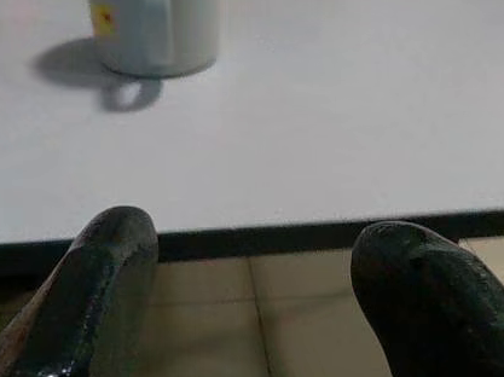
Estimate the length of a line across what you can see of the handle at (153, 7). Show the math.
Real span ~ 1.6 cm
Edge pixels: (141, 8), (171, 6)
Span in the image = sqrt((171 - 141)**2 + (8 - 6)**2) = 30 px
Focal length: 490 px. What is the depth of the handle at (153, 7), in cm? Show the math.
Distance from the camera = focal length * real span / span in the image = 490 * 1.6 / 30 = 26.1 cm
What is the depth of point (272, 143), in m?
0.235
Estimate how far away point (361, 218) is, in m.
0.198
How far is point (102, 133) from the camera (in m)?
0.243
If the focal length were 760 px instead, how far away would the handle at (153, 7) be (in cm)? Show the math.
Distance from the camera = focal length * real span / span in the image = 760 * 1.6 / 30 = 40.5 cm
